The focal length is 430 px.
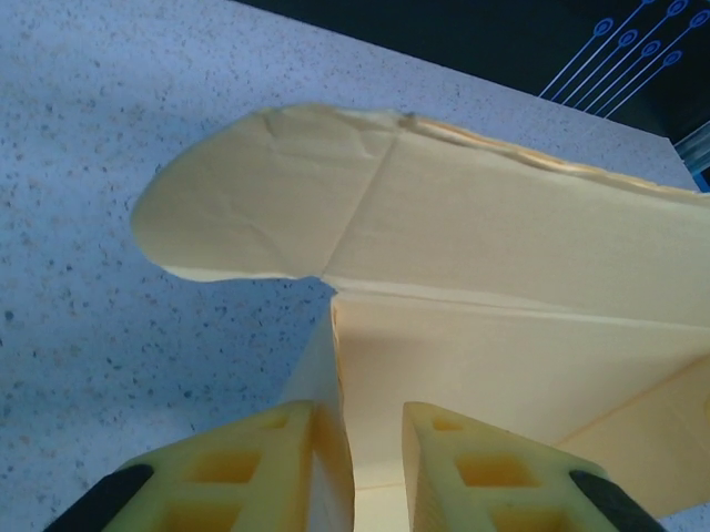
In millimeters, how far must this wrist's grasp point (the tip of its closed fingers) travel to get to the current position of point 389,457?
88

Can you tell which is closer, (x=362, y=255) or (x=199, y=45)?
(x=362, y=255)

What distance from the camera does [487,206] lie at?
0.272ft

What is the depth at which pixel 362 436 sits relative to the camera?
0.150 meters

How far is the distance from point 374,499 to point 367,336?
0.119m

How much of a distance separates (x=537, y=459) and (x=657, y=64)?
1.820ft

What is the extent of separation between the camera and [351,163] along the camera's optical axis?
6.8cm

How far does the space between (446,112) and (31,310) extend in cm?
33.8

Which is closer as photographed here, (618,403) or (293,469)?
(293,469)

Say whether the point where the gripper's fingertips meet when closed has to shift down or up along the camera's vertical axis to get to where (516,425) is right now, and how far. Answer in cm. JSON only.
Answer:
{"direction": "down", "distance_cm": 2.9}

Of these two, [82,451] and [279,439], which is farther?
[82,451]

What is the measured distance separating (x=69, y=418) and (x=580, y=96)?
55.0 cm

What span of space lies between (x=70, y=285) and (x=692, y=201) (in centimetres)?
22.7

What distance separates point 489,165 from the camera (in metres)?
0.075

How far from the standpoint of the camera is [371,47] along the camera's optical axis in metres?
0.387

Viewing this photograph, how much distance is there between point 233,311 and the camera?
21.9 cm

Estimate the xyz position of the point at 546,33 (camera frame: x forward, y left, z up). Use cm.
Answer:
(40.9, -18.3, 22.2)

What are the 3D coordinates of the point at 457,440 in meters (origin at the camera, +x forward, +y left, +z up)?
(0.072, -0.017, -0.029)

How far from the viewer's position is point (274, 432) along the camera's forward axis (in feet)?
0.244

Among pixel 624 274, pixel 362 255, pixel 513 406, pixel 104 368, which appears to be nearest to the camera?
pixel 362 255

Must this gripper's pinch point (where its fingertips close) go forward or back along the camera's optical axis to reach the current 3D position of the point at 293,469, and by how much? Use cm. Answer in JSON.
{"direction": "back", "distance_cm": 2.9}

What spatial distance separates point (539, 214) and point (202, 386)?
0.166 metres

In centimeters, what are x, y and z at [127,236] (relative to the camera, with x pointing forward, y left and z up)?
(21.5, 11.4, 1.4)

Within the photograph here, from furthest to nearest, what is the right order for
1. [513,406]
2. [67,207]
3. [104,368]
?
1. [67,207]
2. [104,368]
3. [513,406]

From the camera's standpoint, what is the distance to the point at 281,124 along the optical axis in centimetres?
6.1

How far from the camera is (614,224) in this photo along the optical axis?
0.094 meters

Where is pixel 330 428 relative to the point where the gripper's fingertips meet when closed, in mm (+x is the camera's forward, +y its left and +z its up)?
(-11, 6, 3)
